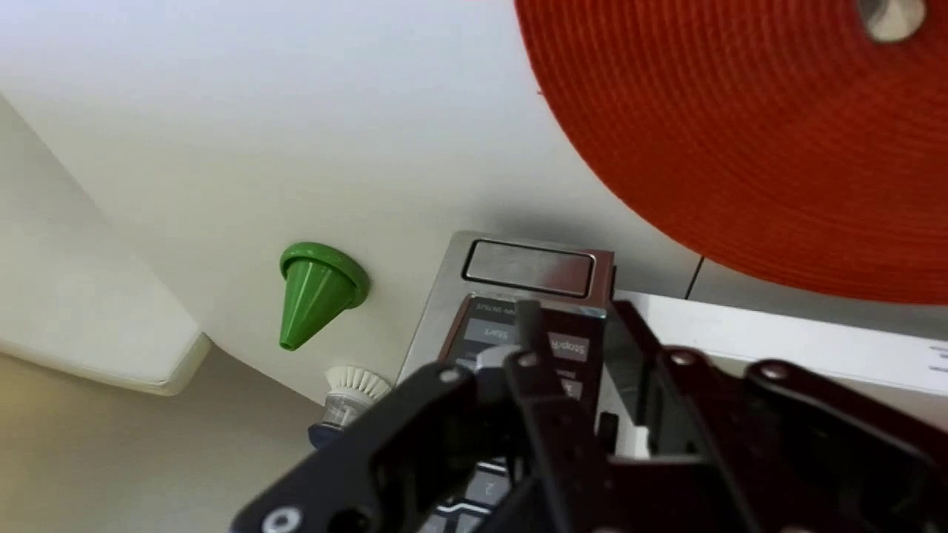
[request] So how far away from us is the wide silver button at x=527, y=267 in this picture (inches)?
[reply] The depth is 11.0 in.
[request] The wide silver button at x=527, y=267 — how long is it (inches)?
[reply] Estimated 2.5 in.
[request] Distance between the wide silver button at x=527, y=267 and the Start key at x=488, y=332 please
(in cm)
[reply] Straight line: 4.3 cm.
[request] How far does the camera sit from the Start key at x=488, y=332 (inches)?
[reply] About 10.2 in from the camera.
